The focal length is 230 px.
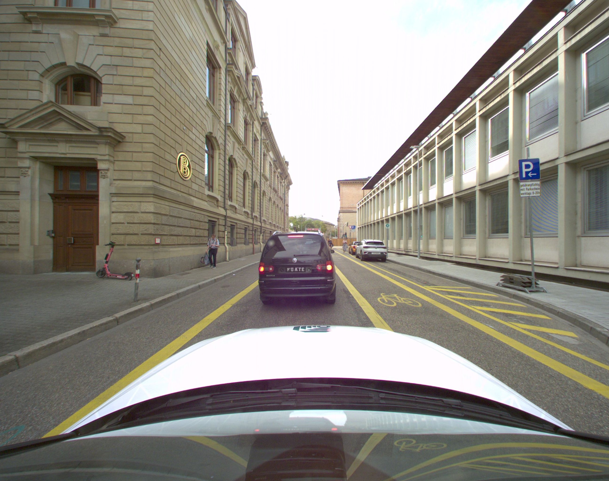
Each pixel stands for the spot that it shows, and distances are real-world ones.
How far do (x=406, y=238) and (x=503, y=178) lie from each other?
11.5 meters

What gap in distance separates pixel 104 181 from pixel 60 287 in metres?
3.74

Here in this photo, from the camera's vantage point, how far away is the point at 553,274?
8047 millimetres

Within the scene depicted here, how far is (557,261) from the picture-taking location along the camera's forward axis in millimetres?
7870

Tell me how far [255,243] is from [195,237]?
12957 mm

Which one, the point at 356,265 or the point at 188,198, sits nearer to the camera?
the point at 188,198

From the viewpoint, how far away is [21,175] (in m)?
8.06

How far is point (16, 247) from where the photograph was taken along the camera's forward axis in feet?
26.1

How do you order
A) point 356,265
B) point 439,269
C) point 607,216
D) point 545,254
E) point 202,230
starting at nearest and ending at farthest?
point 607,216, point 545,254, point 439,269, point 202,230, point 356,265

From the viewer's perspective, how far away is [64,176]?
8.68 meters

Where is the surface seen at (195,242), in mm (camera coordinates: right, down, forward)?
(-5628, 140, 11285)

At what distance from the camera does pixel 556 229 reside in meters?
7.91

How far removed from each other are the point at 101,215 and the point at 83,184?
5.84 ft

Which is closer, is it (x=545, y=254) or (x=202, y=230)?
(x=545, y=254)

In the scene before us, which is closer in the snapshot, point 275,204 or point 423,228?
point 423,228

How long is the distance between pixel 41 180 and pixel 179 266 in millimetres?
5372

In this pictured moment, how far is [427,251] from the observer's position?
17323 millimetres

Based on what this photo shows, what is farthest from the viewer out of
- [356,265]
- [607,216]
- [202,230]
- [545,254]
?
[356,265]

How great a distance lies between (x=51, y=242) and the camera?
8.43 m

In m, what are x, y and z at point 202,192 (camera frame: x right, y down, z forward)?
(-5.67, -2.45, 12.21)

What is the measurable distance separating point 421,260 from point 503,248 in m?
5.51

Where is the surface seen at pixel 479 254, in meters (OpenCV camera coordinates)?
(8.64, 0.78, 11.54)

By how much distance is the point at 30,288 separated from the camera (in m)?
6.06
